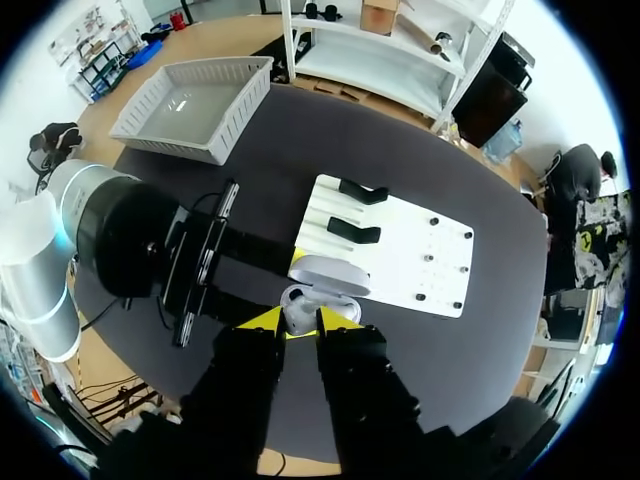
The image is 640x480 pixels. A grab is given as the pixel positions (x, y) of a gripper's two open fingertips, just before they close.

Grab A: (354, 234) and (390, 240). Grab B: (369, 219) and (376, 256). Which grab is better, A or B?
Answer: B

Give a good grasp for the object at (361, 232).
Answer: [[347, 248], [354, 219]]

